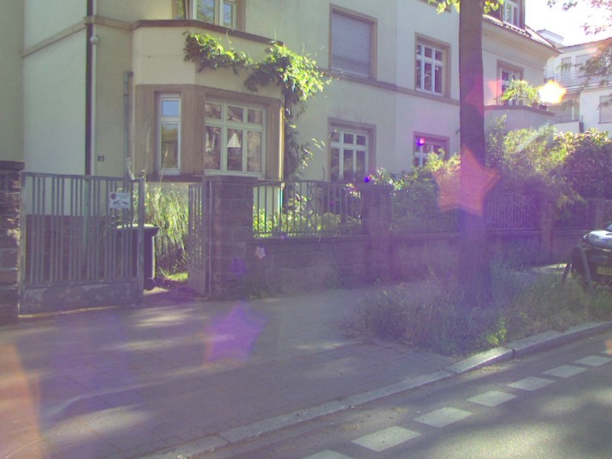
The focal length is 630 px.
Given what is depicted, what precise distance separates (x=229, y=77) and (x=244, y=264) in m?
5.76

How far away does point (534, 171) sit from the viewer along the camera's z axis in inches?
720

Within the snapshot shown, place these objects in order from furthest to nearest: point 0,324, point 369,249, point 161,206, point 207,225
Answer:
point 161,206
point 369,249
point 207,225
point 0,324

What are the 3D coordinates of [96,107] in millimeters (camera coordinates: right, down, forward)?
(-4384, -2463, 13019)

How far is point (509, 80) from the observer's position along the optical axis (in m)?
24.9

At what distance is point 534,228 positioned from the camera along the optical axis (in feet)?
51.0

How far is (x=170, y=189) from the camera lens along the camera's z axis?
43.3 ft

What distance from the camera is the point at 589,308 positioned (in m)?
8.90

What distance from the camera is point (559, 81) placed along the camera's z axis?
41.8 m

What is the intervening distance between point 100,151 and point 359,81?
8487mm

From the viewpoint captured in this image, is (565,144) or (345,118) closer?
(345,118)

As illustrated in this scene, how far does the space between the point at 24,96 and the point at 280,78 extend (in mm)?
6787

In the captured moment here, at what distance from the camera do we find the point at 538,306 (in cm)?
840

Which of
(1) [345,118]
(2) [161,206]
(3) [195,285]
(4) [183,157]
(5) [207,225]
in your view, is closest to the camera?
(5) [207,225]

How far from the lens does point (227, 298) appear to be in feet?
29.9

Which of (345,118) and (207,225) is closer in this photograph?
(207,225)

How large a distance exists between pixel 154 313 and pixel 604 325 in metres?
5.92

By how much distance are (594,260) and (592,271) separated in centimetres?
166

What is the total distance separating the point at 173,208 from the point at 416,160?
10618 millimetres

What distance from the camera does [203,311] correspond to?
26.5ft

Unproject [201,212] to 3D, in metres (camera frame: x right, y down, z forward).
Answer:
(-1.63, -0.26, 9.71)

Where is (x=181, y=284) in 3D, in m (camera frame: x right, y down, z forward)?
(-2.02, 0.86, 10.21)

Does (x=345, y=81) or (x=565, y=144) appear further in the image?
(x=565, y=144)
